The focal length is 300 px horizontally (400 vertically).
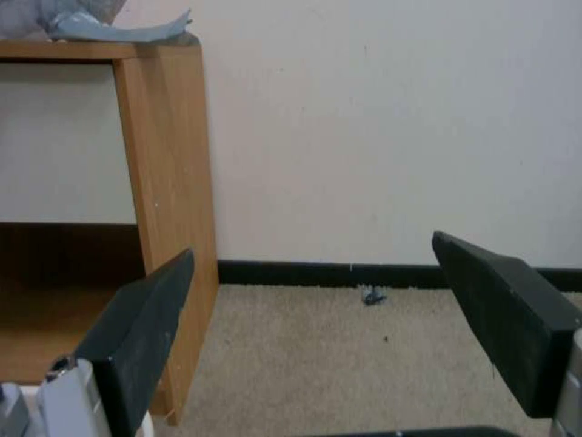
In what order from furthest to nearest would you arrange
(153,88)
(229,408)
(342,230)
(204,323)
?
(342,230)
(204,323)
(229,408)
(153,88)

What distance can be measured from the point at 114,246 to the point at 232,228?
11.90 inches

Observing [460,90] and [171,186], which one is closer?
[171,186]

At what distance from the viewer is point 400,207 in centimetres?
77.9

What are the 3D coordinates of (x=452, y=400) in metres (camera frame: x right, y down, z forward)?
(0.311, 0.265, 0.568)

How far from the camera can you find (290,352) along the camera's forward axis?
62.7cm

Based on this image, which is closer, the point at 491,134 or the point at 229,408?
the point at 229,408

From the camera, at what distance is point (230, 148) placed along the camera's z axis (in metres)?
0.72

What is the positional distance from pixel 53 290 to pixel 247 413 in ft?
1.54

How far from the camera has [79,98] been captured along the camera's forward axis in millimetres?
351

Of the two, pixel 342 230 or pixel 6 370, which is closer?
pixel 6 370

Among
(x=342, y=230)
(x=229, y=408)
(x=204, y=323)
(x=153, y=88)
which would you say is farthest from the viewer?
(x=342, y=230)

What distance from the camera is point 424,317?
73.6cm

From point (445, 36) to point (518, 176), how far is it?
1.138 feet

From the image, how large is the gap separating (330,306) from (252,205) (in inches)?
10.97

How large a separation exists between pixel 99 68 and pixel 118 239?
50.2cm

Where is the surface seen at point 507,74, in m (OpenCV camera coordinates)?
(0.490, -0.246, 0.668)

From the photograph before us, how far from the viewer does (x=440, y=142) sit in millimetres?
720

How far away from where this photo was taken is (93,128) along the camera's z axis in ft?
1.20

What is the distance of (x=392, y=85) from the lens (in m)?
0.67

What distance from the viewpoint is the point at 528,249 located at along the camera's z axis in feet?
2.71

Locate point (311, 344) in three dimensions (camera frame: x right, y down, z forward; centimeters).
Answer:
(4.3, 20.7, 64.7)

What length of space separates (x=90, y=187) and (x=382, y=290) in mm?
689
